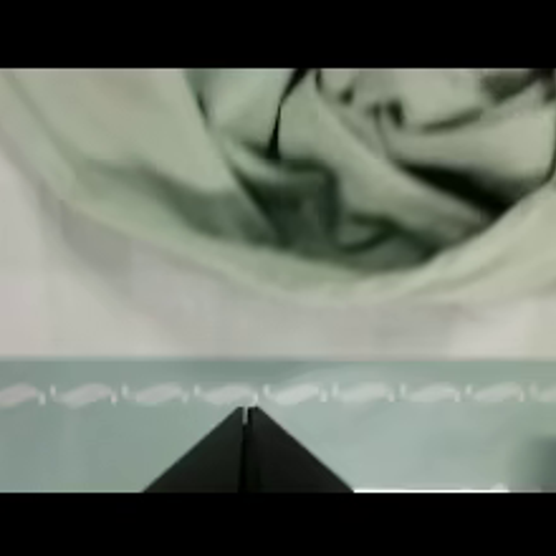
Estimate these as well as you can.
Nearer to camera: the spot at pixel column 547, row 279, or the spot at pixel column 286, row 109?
the spot at pixel column 286, row 109
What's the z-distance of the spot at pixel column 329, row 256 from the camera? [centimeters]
29.6 cm
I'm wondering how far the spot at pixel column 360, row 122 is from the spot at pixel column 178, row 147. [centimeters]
8.6 cm
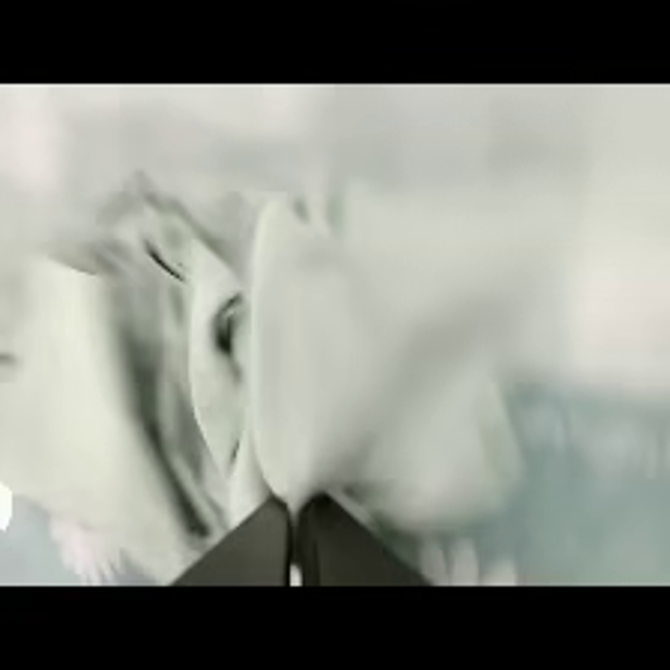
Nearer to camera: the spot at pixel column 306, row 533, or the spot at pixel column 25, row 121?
the spot at pixel column 306, row 533
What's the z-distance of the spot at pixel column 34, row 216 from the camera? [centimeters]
49.9 cm
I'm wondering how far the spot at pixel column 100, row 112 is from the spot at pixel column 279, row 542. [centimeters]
37.1 cm
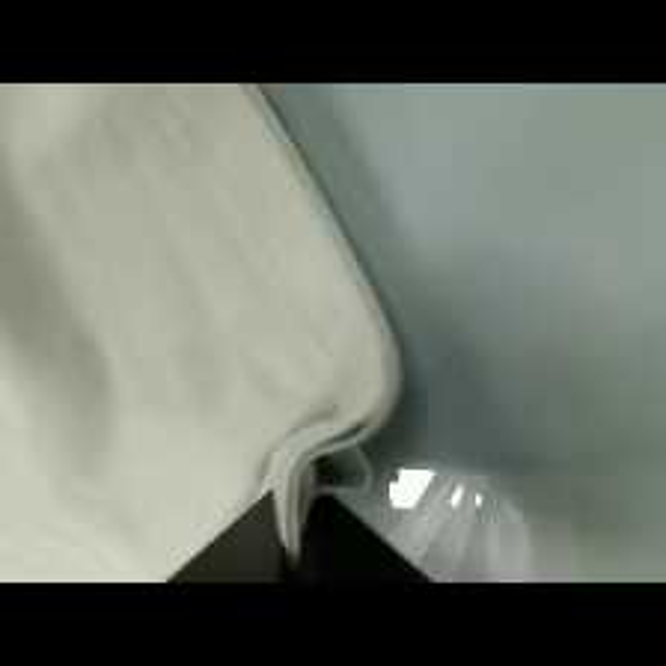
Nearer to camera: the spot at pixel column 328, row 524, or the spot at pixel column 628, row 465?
the spot at pixel column 628, row 465
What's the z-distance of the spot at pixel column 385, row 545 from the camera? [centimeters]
14.9 cm
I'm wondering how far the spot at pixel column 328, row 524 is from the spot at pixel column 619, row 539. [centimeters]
6.3 cm
